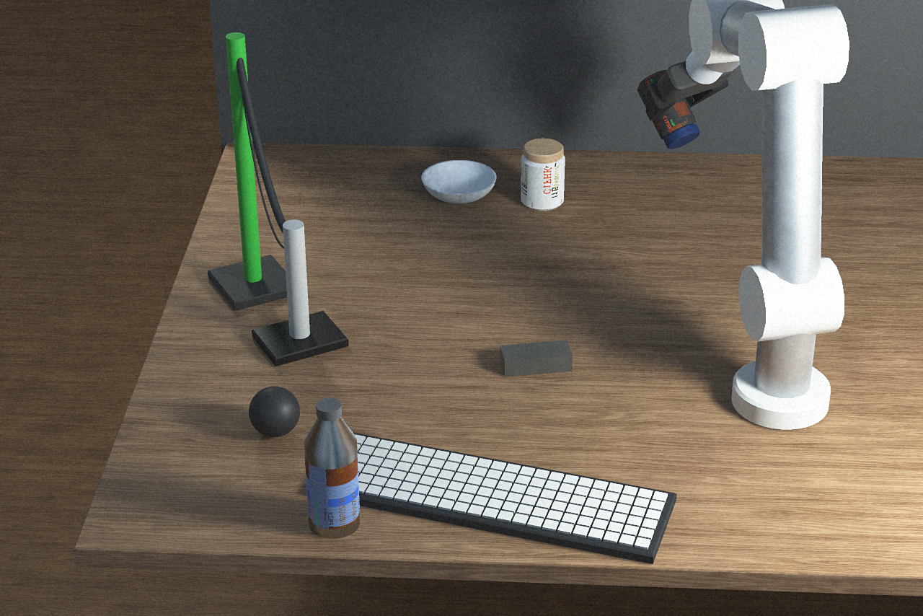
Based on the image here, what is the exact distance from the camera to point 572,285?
2.73 meters

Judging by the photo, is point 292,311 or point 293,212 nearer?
point 292,311

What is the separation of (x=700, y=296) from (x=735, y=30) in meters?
0.46

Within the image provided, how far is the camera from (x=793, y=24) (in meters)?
2.22

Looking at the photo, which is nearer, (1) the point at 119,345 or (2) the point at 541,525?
(2) the point at 541,525

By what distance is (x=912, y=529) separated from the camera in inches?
87.79

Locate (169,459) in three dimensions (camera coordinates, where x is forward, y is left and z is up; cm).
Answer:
(235.7, 37.6, -19.6)

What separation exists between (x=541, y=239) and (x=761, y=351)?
21.48 inches

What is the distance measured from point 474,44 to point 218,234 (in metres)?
0.54

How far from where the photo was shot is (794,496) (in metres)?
2.29

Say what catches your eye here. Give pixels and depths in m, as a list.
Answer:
- ball (274, 411): 2.357 m
- bottle (332, 473): 2.167 m

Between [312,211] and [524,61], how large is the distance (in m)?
0.44

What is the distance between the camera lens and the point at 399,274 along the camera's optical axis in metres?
2.76

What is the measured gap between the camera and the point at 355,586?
10.551 ft

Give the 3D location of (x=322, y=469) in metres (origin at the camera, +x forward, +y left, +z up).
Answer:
(2.165, 0.164, -0.192)

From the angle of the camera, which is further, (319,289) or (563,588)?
(563,588)

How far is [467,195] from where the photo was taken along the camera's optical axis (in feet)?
9.53

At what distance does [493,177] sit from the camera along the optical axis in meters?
2.96
